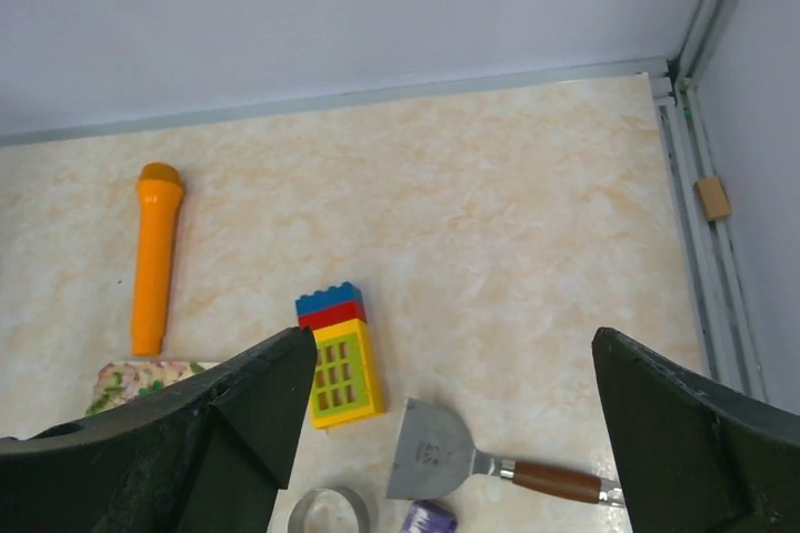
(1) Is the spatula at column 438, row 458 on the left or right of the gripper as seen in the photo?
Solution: Left.
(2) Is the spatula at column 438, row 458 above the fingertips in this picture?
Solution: No.
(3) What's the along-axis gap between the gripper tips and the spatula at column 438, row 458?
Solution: ~7.9cm.
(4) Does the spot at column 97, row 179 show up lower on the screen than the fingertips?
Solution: No.
